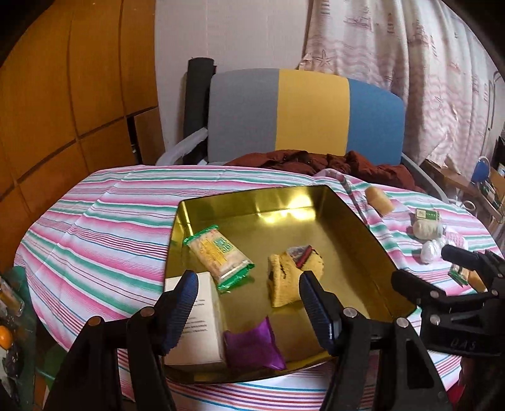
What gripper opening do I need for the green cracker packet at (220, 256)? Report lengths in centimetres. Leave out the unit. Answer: 5
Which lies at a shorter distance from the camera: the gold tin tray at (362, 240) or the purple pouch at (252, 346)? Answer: purple pouch
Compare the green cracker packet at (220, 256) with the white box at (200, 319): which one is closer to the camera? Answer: white box
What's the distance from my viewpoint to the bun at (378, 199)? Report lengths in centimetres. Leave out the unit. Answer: 35
